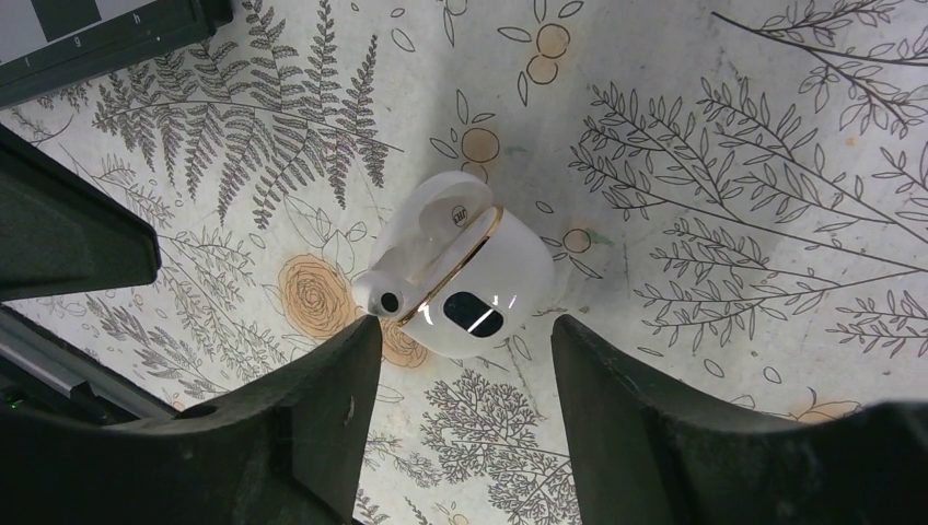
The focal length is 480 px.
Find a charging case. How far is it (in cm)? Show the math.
Position in the image: (455, 279)
Opposite edges: (392, 218), (515, 328)
Apparent span = √((515 − 392)² + (328 − 218)²) = 165 px
Physical span ≈ 4.9 cm
Depth = focal length × physical span / apparent span = 480 × 4.9 / 165 = 14.3 cm
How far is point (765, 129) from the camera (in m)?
0.12
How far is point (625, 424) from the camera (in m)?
0.08
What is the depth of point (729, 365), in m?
0.14
